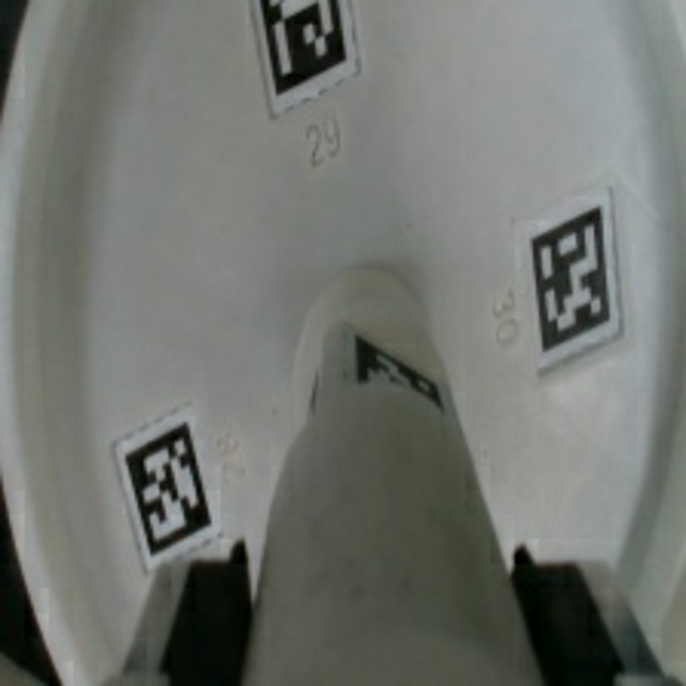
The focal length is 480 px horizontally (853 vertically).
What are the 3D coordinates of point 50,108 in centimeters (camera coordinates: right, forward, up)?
(-7.7, 12.6, 3.3)

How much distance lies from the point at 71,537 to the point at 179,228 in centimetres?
6.4

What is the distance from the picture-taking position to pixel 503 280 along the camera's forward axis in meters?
0.141

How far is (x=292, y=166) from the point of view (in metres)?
0.135

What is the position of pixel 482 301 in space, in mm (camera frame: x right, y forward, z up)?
(39, 142, 6)

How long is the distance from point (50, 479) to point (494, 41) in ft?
0.473

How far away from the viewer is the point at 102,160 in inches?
5.24

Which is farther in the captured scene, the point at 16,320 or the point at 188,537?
the point at 188,537

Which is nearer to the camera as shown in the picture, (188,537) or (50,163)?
(50,163)

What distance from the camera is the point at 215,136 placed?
133 mm

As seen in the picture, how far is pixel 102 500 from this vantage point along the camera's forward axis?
5.81 inches

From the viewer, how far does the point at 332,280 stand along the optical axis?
0.140m

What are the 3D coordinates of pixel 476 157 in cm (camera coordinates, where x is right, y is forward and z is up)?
(3.6, 13.6, 2.8)

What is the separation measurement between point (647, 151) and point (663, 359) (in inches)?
1.39

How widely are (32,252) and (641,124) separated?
0.167m

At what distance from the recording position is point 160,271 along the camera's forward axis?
138mm

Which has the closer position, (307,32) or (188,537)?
(307,32)

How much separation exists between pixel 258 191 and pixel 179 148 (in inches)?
0.88

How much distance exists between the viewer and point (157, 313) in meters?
0.140

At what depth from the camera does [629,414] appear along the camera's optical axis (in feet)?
0.484

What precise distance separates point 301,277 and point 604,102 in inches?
3.48
